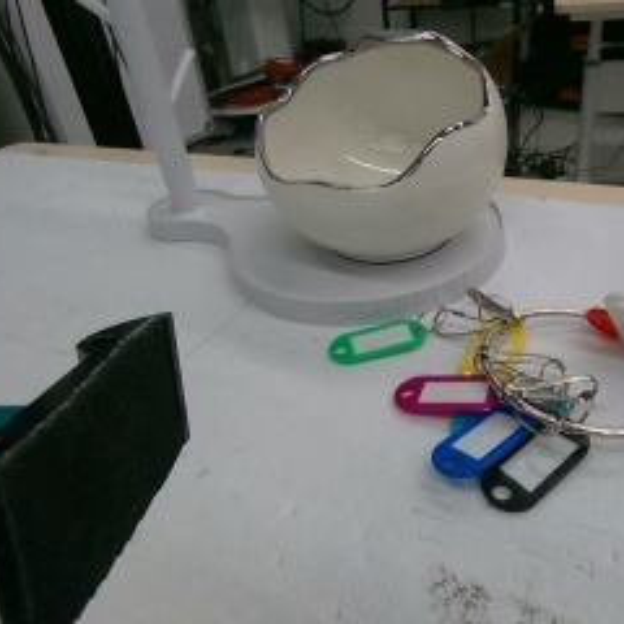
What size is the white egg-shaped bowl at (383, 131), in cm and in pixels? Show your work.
True size ≈ 12.4 cm
Edges: (271, 201), (500, 101)
Size in the image = √((500 − 271)² + (201 − 101)²) = 250 px
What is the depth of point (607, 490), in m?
0.196
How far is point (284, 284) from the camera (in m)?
0.303
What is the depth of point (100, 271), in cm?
36.5
